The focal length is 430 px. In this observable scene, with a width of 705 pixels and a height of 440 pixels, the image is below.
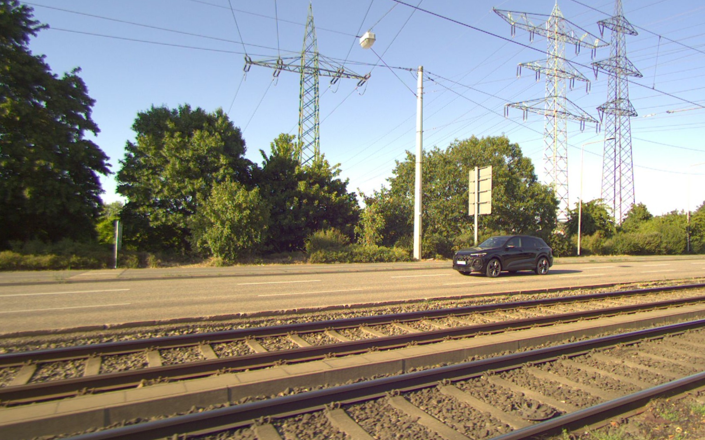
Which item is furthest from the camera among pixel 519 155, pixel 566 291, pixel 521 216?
pixel 519 155

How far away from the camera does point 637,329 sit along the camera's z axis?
6522mm

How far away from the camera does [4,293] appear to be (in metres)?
11.4

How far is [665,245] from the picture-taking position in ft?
127

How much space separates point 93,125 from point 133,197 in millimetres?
5176

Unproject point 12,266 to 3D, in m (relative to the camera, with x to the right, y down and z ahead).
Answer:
(-12.78, 1.70, 16.95)

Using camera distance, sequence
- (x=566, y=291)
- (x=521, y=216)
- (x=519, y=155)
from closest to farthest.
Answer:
(x=566, y=291) → (x=521, y=216) → (x=519, y=155)

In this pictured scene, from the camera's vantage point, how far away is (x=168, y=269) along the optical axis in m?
17.5

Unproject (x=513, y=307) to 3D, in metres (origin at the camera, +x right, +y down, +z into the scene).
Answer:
(3.55, 1.84, 9.25)

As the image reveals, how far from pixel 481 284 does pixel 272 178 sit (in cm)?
1784

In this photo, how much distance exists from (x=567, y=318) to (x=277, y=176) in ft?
76.0

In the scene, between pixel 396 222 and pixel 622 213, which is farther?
pixel 622 213

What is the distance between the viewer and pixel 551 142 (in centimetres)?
5729

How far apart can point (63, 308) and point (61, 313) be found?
0.51 m

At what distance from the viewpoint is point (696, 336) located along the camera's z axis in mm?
6464

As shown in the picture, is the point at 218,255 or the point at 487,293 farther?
the point at 218,255

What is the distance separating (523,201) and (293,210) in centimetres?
2105

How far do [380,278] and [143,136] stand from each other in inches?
601

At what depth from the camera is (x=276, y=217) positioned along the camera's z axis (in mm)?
26223

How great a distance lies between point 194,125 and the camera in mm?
24941

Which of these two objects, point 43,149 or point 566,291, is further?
point 43,149

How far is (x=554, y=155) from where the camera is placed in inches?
2341

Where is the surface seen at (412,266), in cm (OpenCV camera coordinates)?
(292, 218, 2048)
